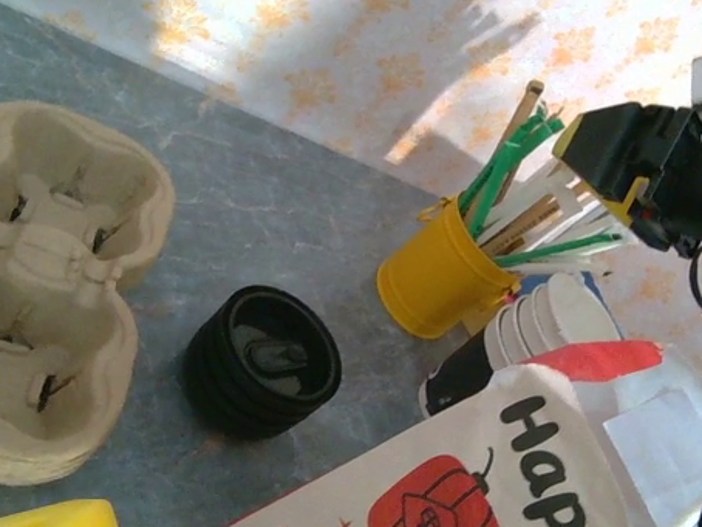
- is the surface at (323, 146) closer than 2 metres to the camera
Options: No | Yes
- Yes
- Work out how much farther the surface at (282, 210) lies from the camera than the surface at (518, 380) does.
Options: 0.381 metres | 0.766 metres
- 0.381 metres
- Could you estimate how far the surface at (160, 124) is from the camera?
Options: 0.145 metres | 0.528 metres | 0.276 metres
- 0.528 metres
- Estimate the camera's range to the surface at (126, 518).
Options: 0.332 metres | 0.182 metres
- 0.332 metres
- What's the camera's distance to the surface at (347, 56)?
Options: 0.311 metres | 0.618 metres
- 0.618 metres
